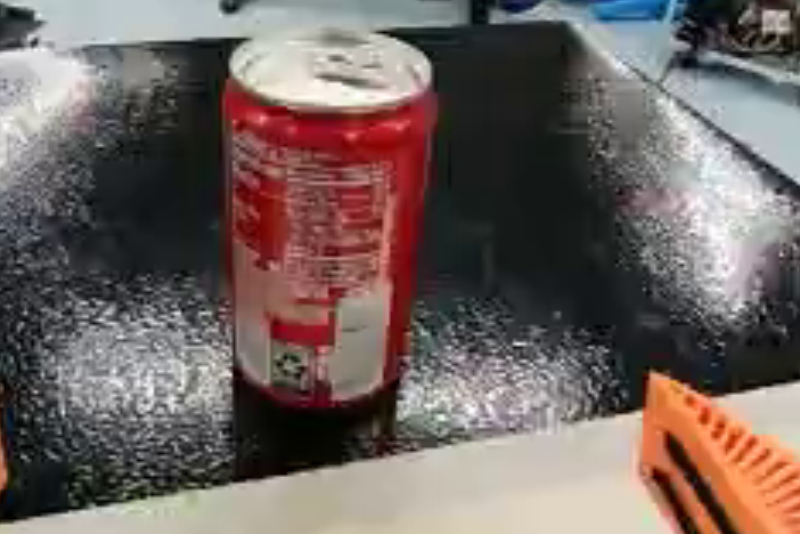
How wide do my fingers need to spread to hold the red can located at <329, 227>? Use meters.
0.053 meters
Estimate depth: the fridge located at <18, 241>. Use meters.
0.323 meters
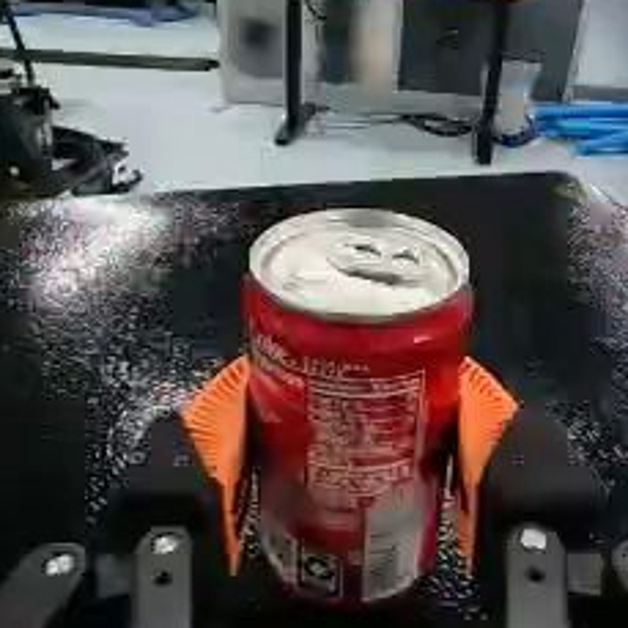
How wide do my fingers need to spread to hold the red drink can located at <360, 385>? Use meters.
0.050 meters
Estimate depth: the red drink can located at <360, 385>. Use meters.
0.145 meters
